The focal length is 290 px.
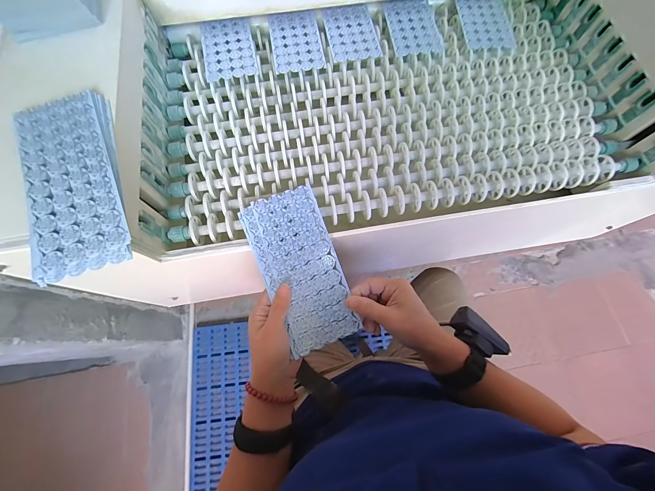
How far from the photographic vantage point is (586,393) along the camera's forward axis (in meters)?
1.18

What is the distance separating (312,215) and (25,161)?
1.003 ft

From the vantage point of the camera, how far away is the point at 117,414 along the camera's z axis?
1.17m

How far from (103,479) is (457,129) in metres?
1.65

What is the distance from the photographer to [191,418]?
3.731 feet

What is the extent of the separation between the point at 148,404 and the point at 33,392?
43.4 centimetres

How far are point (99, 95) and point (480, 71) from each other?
0.56 meters

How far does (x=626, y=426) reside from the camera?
1132 millimetres

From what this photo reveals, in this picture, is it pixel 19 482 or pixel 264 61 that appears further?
pixel 19 482

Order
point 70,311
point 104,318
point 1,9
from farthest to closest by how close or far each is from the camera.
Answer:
point 104,318
point 70,311
point 1,9

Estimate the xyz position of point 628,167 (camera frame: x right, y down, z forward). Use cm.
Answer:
(45.6, -11.8, 43.8)

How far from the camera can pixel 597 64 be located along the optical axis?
0.48 meters

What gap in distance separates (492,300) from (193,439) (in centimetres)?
137.7

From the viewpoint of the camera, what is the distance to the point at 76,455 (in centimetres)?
112.1

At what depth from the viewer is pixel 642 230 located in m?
1.46

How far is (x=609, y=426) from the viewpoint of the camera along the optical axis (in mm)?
1139

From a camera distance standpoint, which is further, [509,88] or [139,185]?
[509,88]

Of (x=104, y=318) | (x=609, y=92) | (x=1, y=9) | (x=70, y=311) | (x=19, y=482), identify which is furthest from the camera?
(x=19, y=482)

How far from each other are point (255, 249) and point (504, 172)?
0.38 m

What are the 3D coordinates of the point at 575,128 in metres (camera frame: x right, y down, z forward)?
(0.385, -0.181, 0.449)

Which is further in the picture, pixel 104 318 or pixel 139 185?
pixel 104 318

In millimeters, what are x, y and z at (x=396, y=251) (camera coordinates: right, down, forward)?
(166, 14, 699)

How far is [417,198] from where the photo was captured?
0.41 meters
